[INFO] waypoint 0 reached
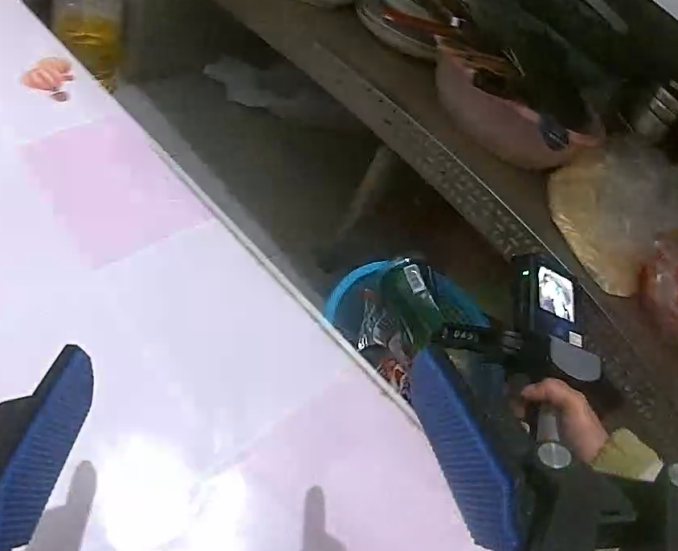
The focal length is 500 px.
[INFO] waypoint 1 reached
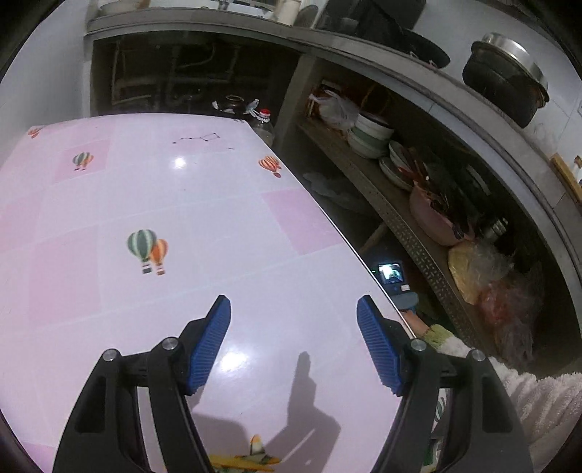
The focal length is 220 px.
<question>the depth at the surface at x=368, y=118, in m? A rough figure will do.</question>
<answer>It's 0.68 meters away.</answer>
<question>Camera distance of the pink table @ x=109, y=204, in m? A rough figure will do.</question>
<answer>The camera is 0.18 meters from the pink table @ x=109, y=204.</answer>
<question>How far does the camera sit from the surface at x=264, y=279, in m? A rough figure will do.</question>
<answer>About 0.20 meters.</answer>
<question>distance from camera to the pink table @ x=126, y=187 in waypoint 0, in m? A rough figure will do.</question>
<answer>I'd say 0.24 meters.</answer>
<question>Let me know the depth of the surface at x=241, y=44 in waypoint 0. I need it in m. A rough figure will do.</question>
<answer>It's about 1.13 meters away.</answer>
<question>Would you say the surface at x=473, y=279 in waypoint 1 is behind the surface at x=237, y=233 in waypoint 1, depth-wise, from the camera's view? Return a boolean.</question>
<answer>True</answer>
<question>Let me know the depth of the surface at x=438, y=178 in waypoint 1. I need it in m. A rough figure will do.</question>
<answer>That's 0.65 meters.</answer>
